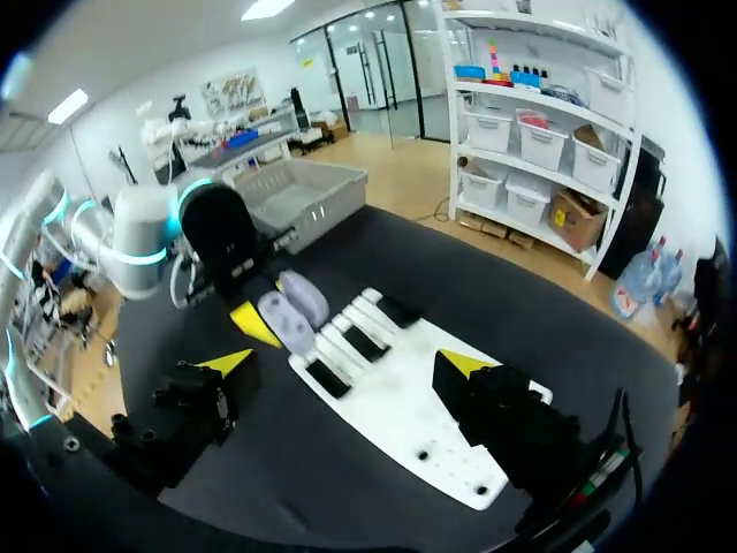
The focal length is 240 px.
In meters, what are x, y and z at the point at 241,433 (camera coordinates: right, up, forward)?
(-0.139, -0.204, 0.226)

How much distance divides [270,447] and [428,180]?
2382 mm

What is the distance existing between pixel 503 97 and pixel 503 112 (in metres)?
0.283

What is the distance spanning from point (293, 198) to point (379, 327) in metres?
0.473

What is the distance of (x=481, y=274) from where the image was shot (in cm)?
34.5

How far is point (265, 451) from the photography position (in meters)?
0.210

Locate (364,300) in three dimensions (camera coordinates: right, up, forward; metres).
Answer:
(0.014, -0.044, 0.341)

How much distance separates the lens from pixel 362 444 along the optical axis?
0.208m

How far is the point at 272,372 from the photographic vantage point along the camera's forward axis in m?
0.285

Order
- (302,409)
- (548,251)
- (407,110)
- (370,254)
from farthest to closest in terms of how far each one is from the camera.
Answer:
(407,110)
(548,251)
(370,254)
(302,409)

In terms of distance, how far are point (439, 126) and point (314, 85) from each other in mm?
2531

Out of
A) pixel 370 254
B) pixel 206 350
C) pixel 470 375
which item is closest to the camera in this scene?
pixel 470 375

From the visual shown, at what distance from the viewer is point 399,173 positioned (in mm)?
2383

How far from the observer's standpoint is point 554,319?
0.842 ft

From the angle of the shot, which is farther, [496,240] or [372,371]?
[496,240]

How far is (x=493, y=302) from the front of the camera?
1.000ft

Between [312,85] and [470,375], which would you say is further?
[312,85]

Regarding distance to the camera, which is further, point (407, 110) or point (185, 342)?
point (407, 110)

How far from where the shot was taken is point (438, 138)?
3.048 m

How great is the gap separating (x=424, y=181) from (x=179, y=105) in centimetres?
360.9

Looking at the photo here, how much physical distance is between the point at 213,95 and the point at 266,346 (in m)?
4.393

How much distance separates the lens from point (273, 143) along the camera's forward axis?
1472 millimetres

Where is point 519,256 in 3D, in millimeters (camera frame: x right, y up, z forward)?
(1076, 80, 1322)
